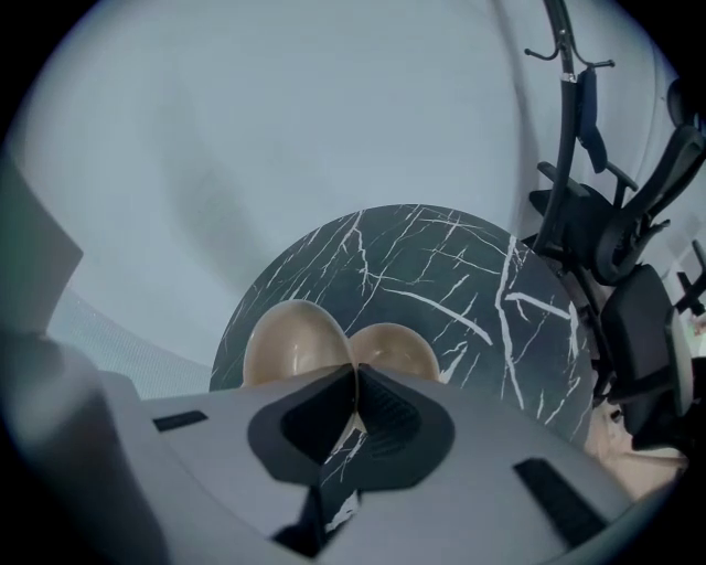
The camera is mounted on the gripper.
[INFO] real distance the spot at pixel (x=437, y=237) to the spot at pixel (x=255, y=284): 21 inches.
[INFO] the spot at pixel (x=460, y=166) depth estimate: 16 inches.
[INFO] the spot at pixel (x=437, y=237) z distance from camera: 12 inches.
[INFO] more remote of the spot at pixel (x=362, y=213) and the spot at pixel (x=493, y=343): The spot at pixel (x=362, y=213).
[INFO] distance from camera to the spot at pixel (x=361, y=324): 10 inches.
